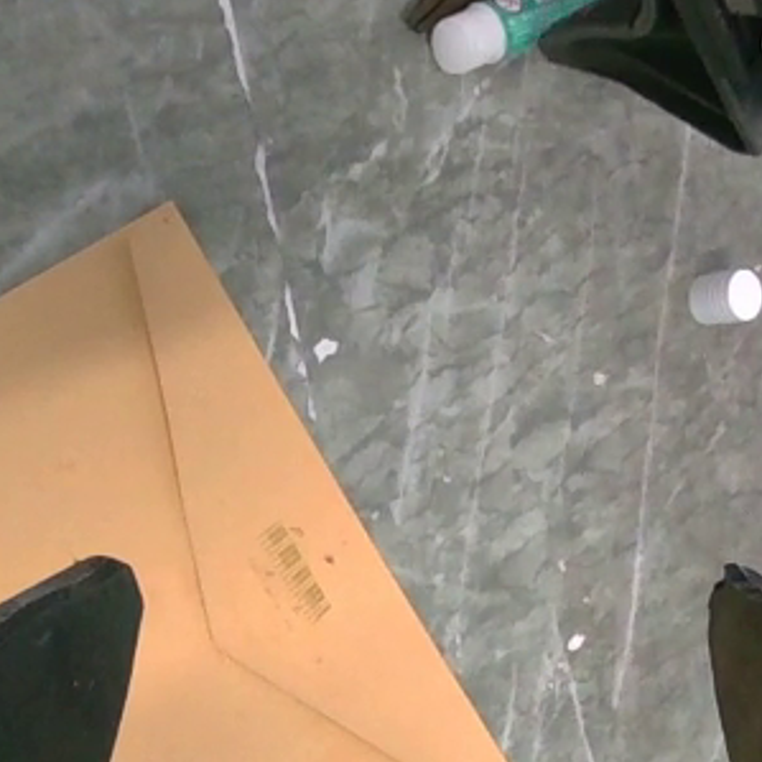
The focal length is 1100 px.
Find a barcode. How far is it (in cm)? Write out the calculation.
Pixel: (281, 546)
Edge pixels: (273, 529), (317, 618)
Span in the image = sqrt((317 - 273)^2 + (618 - 529)^2) = 99 px
Physical span: about 3.1 cm
Depth = focal length * physical span / span in the image = 1100 * 3.1 / 99 = 34.4 cm
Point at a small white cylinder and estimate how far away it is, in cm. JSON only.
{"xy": [725, 291], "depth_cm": 41.4}
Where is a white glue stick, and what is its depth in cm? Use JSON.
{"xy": [493, 31], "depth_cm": 34.9}
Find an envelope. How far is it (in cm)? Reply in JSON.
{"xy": [80, 431], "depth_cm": 29.4}
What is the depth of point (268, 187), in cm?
32.6
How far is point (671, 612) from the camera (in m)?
0.426
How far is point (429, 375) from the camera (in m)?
0.360
